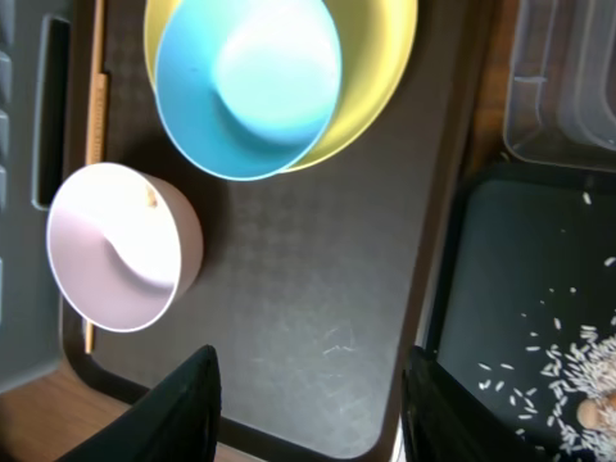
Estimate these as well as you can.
Looking through the wrist camera, the vertical separation between the gripper's forward line and the light-blue bowl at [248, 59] is 0.06 m up.
Looking through the wrist camera, the vertical separation between the gripper's forward line and the yellow plate at [376, 23] is 0.08 m up.
The TCP must translate sideways to align with the yellow plate at [376, 23], by 0.04 m to the right.
Moving straight along its axis, the tool tip reaches the level of the light-blue bowl after 0.23 m.
The light-blue bowl is positioned to the gripper's left.
